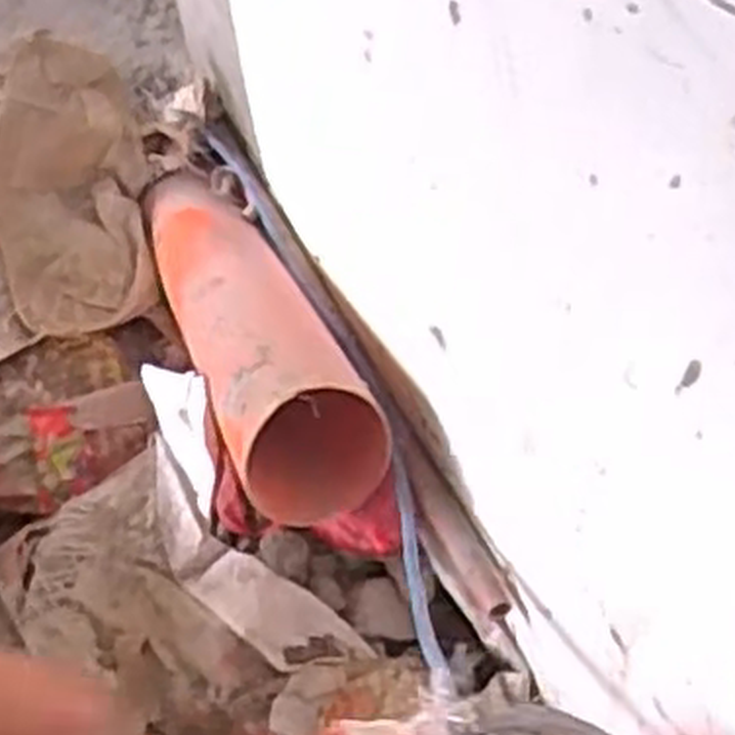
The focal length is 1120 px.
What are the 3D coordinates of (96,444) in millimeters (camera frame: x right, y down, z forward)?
(-241, 69, 1006)

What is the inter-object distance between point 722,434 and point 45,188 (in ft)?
2.945

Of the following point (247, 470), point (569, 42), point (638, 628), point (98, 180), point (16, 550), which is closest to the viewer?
point (569, 42)

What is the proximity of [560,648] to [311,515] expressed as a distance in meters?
0.191

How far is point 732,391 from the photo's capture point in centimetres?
35.9

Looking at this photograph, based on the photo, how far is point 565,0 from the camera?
0.362m

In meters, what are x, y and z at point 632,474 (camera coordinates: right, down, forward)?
(0.112, 0.045, 0.476)

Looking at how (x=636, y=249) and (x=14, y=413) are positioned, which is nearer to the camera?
(x=636, y=249)

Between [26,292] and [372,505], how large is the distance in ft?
1.453

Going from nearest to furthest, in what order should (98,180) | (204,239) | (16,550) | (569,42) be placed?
(569,42)
(16,550)
(204,239)
(98,180)

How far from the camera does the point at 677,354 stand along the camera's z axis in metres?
0.384

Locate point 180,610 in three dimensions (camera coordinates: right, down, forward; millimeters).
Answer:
(-137, 178, 833)

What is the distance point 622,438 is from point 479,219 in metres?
0.134

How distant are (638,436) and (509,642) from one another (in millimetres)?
387

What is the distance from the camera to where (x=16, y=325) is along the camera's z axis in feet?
3.308

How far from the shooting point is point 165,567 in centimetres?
86.2

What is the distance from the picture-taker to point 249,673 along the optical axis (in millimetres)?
798

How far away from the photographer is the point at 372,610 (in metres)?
0.820

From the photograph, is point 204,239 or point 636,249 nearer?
point 636,249

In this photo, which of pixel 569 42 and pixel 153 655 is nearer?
pixel 569 42

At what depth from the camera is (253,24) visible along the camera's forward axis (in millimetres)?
881

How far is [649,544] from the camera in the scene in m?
0.488
